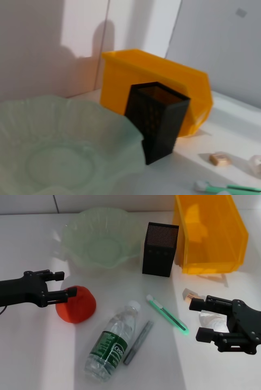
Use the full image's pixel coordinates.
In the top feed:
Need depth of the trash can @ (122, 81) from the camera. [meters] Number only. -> 0.494
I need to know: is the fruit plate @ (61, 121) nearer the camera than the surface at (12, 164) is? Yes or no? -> No
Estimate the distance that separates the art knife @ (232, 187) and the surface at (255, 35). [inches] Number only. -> 22.9
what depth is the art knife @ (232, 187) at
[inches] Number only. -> 14.7
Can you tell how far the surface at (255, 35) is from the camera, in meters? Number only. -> 0.784
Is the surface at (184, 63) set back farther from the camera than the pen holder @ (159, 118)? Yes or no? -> Yes
